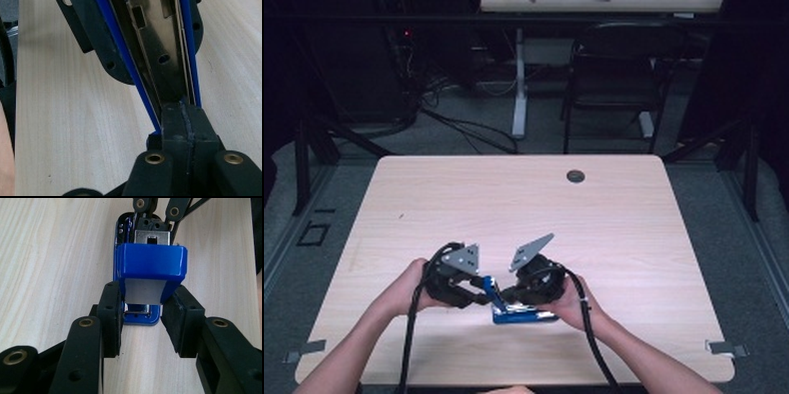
* **measured distance the point at 54,98 to the stapler at 159,39:** 16.3cm
* **d(the point at 41,68, the point at 253,56):** 19.8cm
* **which farther the point at 41,68 vs the point at 37,138:** the point at 41,68
* **the point at 70,75 depth:** 22.7cm
